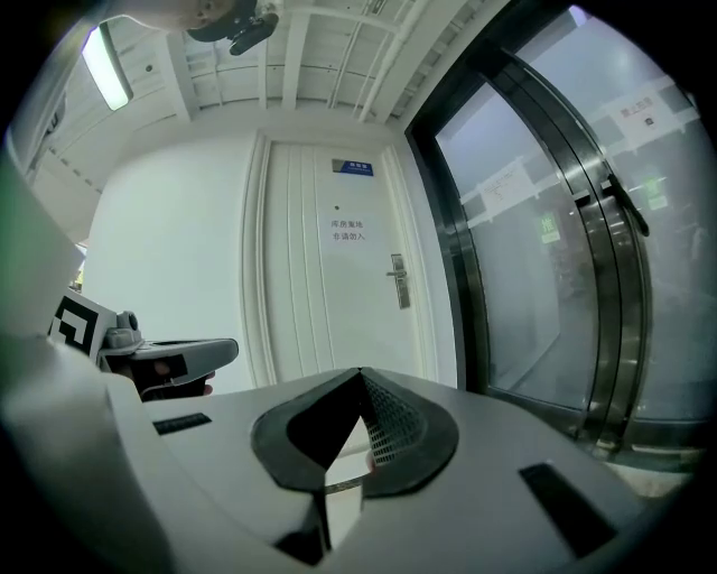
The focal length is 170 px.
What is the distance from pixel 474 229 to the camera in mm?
951

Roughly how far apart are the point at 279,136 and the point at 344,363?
1488mm

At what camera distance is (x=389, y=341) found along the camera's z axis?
3.053ft

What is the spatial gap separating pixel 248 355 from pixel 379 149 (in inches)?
62.18

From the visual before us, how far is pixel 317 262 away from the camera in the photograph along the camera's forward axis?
2.850 ft

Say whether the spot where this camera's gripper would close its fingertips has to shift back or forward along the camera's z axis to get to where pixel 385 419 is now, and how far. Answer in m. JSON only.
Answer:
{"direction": "back", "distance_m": 0.029}

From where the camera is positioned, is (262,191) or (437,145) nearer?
(262,191)

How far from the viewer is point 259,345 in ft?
2.271

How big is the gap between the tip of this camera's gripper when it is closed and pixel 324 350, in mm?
783

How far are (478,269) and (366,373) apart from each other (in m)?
1.164

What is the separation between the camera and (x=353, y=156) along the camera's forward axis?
1.030 meters

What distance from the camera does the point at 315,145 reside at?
0.952 metres

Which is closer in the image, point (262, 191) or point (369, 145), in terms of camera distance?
point (262, 191)

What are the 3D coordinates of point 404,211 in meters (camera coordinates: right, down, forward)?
(0.299, -0.486, 1.036)

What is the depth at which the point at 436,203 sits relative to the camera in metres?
1.095

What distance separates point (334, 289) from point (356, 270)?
6.50 inches

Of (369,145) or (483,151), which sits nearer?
(483,151)

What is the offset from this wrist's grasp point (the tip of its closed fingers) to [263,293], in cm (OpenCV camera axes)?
(-45.0, -1.5, 63.6)

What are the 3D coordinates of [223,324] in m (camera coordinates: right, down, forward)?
(-0.629, 0.182, 0.647)

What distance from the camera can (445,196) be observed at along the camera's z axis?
1100mm

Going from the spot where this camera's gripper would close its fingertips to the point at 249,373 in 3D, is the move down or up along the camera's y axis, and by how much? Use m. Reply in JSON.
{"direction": "down", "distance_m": 0.357}

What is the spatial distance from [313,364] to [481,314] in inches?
41.86

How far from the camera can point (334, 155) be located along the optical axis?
0.985m

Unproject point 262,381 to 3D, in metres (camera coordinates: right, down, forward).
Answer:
(-0.454, 0.453, 0.666)

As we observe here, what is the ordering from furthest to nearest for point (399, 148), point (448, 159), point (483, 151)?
point (399, 148) > point (448, 159) > point (483, 151)

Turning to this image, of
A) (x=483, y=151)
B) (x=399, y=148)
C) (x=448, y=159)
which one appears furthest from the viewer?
(x=399, y=148)

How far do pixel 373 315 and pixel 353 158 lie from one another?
3.521 ft
